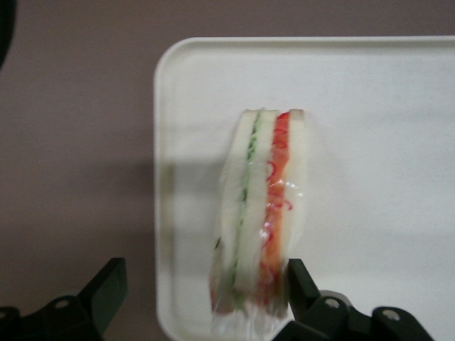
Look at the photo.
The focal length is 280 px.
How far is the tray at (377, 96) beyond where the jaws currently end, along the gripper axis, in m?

Approximately 0.06m.

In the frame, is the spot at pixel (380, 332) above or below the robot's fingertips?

Below.

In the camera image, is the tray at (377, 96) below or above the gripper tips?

Above.

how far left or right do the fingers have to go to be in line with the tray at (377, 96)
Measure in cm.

13cm to the right.

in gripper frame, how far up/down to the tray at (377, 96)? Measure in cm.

10cm up.

